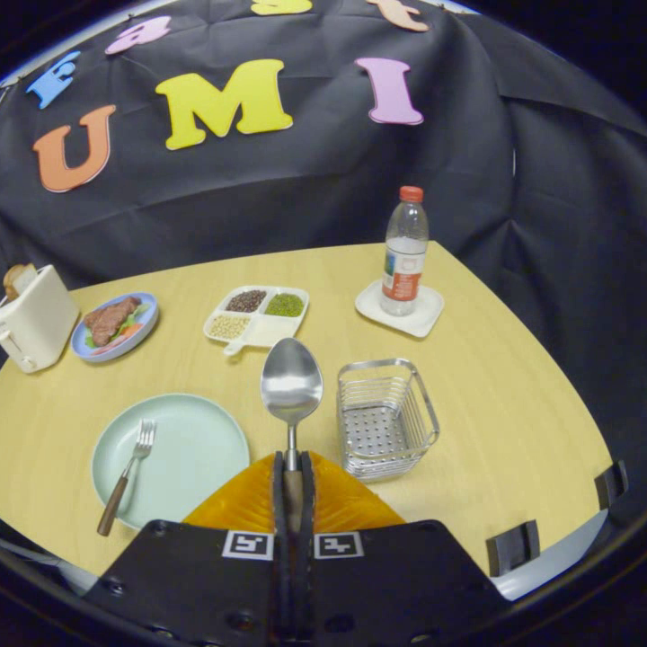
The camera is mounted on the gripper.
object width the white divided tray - 0.18 metres
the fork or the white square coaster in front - The fork
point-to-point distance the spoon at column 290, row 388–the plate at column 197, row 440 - 0.20 metres
